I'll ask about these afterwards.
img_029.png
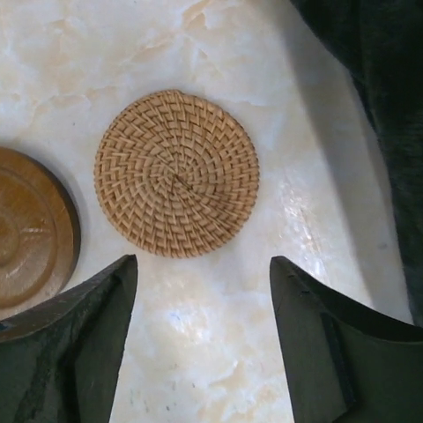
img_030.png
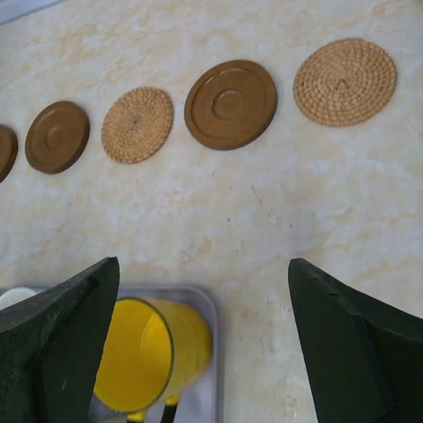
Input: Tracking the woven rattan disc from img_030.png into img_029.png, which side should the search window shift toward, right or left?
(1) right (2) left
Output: 2
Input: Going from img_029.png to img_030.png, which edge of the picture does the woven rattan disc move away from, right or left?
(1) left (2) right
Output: 1
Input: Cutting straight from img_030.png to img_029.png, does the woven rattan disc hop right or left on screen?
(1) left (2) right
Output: 1
